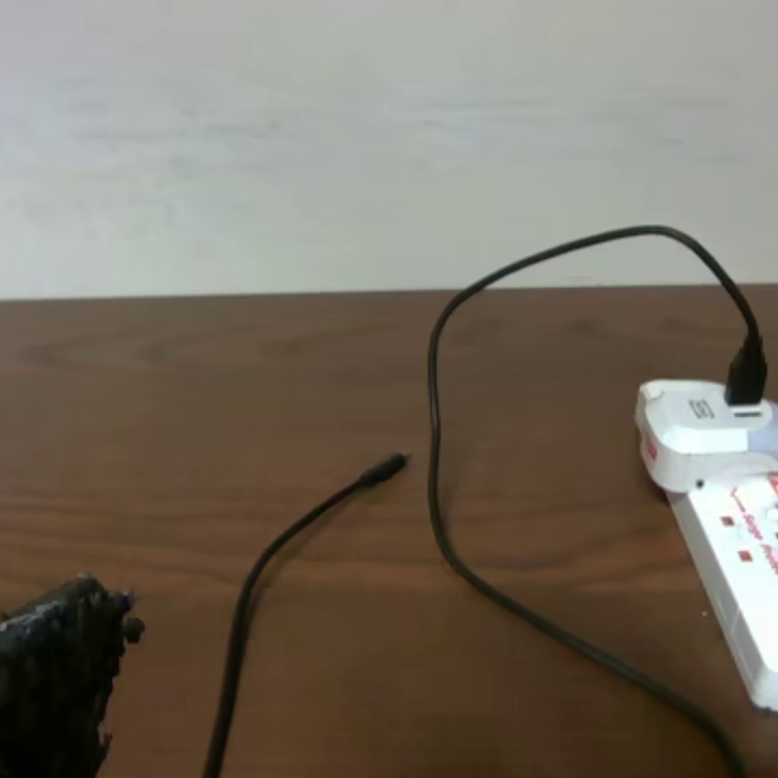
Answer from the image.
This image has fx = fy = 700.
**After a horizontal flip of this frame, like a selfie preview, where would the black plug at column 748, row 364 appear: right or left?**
left

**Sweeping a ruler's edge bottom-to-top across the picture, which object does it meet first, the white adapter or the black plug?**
the white adapter

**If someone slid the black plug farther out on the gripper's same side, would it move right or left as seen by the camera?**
right

